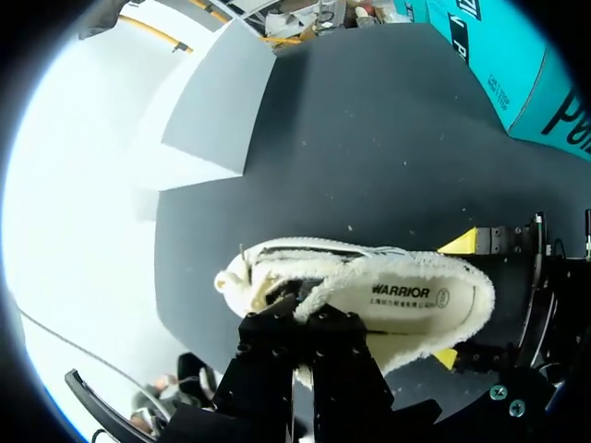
<question>Where along the depth axis is point column 244, row 165, counting from the camera? Measure in mm.</question>
<answer>It's about 282 mm away.</answer>
<question>Point column 430, row 155 and point column 154, row 203: which of them is farther from the lens?</question>
<answer>Point column 154, row 203 lies farther out.</answer>
<question>Figure out whether point column 221, row 200 or point column 386, row 79 is nearer the camera.</question>
<answer>Point column 386, row 79 is the nearer one.</answer>
